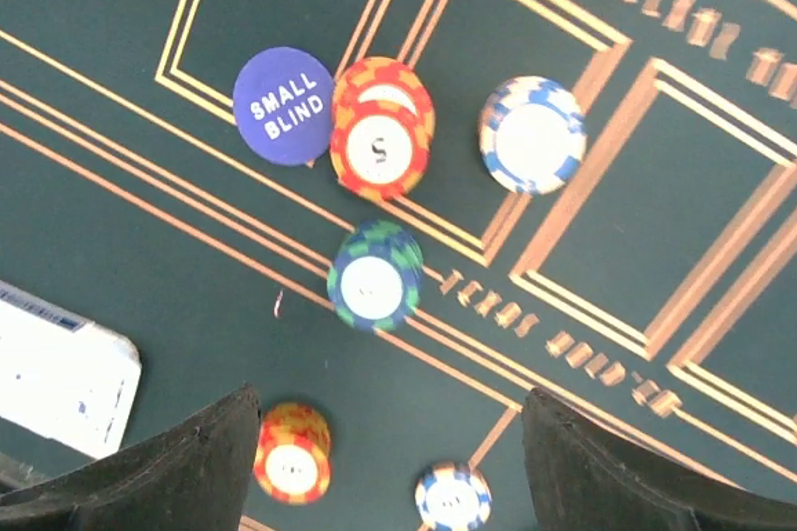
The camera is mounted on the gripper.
By how much, and which way, is the blue disc at column 284, row 86 off to the side of the gripper? No need to be exact. Say it as you would aloud.
left five centimetres
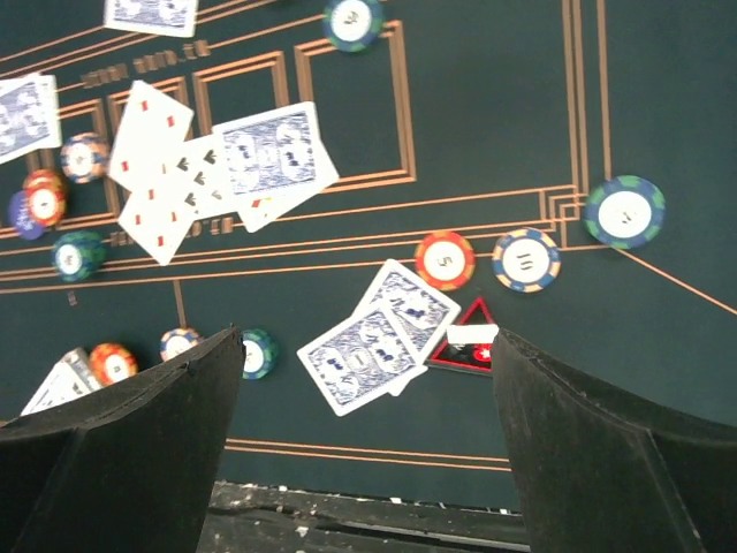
By how much, and which way, is the thin playing card at column 169, row 17 off to the side of the gripper? No need to be exact. Say it as you would aloud.
left sixteen centimetres
